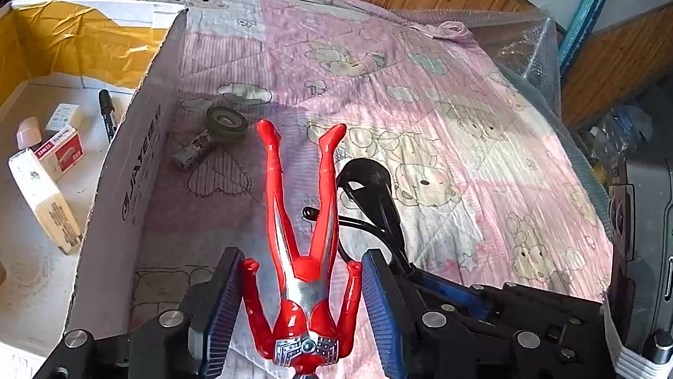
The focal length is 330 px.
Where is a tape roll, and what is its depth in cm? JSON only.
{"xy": [226, 125], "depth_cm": 34.7}
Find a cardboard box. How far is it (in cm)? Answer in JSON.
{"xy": [38, 55], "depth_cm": 27.7}
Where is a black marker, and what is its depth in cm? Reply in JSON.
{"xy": [107, 108], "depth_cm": 30.5}
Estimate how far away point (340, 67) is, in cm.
51.1
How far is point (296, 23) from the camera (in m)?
0.575
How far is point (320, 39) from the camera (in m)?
0.557
